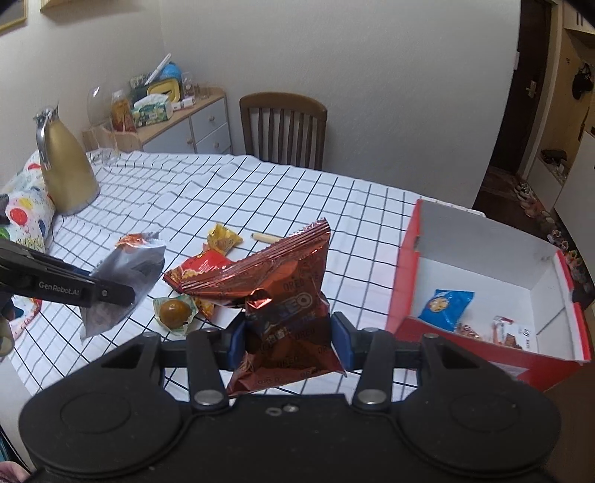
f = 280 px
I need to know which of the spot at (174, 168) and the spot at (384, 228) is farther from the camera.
The spot at (174, 168).
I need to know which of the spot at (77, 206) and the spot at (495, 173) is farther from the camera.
The spot at (495, 173).
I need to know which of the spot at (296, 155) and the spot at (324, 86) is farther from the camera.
The spot at (296, 155).
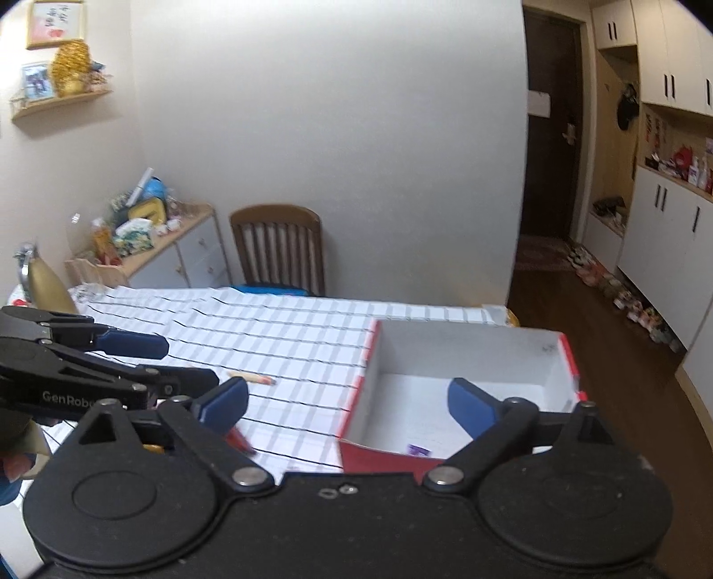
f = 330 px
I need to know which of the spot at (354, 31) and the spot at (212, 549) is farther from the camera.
The spot at (354, 31).
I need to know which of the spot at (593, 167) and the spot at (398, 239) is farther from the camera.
The spot at (593, 167).
